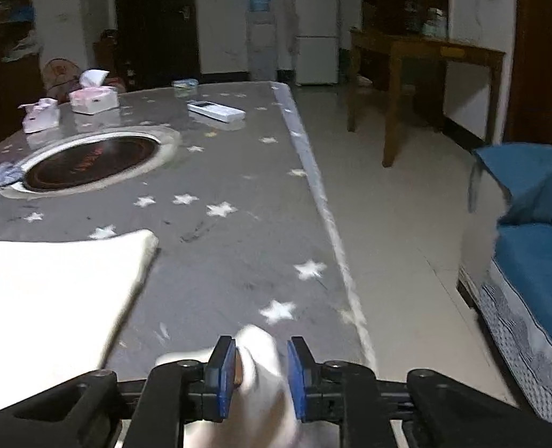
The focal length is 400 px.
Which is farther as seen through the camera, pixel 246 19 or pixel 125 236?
pixel 246 19

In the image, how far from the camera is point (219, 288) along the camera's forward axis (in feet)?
0.99

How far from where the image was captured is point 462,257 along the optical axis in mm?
1257

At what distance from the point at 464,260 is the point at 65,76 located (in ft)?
13.68

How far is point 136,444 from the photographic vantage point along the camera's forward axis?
0.06 meters

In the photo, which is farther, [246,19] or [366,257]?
[246,19]

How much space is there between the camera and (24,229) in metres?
0.39

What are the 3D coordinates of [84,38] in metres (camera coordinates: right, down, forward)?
(-2.041, -2.062, 3.619)

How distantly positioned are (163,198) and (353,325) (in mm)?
276

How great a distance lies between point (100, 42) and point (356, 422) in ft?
15.88

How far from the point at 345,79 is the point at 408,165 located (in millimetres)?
2604

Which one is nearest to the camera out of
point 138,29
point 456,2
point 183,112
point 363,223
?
point 183,112

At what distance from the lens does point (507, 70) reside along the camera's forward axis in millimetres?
1970

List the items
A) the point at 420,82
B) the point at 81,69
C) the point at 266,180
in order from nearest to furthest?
the point at 266,180 → the point at 420,82 → the point at 81,69

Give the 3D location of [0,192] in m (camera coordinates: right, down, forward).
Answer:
(-0.420, -0.056, 0.501)

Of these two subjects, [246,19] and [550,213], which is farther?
[246,19]

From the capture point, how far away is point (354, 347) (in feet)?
0.81

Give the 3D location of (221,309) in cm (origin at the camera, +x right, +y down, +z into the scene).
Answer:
(-3.9, 6.2, 28.3)

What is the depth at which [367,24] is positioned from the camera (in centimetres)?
428.0

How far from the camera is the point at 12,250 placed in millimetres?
342

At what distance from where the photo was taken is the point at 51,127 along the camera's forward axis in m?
0.82

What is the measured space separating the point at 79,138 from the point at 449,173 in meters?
2.13

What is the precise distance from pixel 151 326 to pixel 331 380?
0.20m
